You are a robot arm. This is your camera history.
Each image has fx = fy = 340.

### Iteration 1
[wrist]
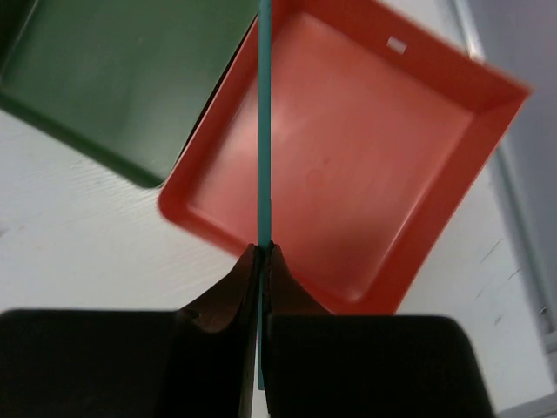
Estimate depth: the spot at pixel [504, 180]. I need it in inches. 11.5

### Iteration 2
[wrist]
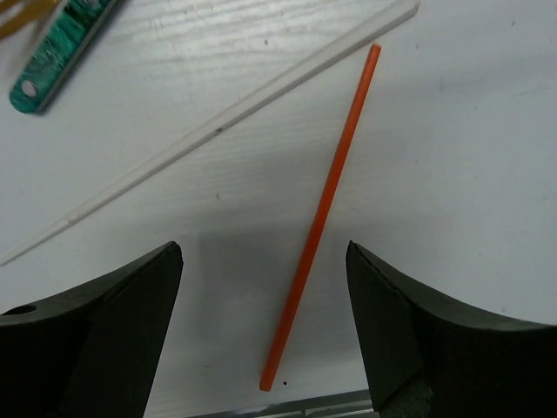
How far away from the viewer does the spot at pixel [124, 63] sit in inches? 5.7

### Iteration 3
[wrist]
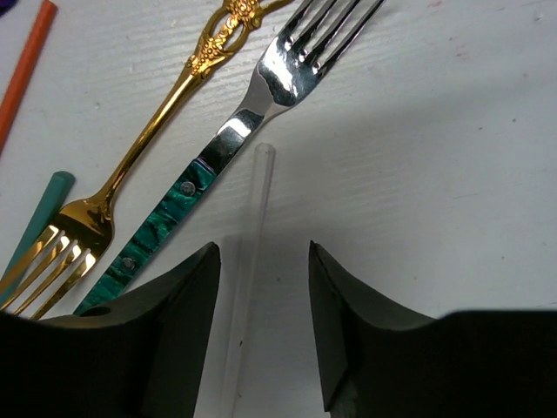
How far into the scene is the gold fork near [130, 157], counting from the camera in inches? 5.7
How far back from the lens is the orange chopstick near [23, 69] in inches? 5.4
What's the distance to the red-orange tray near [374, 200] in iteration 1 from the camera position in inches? 11.4
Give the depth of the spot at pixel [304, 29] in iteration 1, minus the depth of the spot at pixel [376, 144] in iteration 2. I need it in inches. 4.8
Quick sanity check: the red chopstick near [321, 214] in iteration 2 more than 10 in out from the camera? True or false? false
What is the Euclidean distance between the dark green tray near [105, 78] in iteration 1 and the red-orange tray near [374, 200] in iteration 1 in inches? 9.7
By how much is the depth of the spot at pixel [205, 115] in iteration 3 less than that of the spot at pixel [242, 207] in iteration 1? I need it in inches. 5.7
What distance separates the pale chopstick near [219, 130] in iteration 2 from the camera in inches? 6.0
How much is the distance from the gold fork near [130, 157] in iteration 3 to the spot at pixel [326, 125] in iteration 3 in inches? 3.3
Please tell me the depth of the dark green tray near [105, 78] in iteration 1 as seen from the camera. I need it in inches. 11.0
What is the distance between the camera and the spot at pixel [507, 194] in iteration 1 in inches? 11.6
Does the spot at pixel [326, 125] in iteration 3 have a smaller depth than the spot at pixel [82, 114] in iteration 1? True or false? true
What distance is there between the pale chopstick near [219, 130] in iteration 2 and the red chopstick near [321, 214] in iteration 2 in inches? 2.5
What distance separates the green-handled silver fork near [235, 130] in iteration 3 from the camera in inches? 5.5
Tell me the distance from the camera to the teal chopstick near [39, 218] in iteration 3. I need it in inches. 6.0
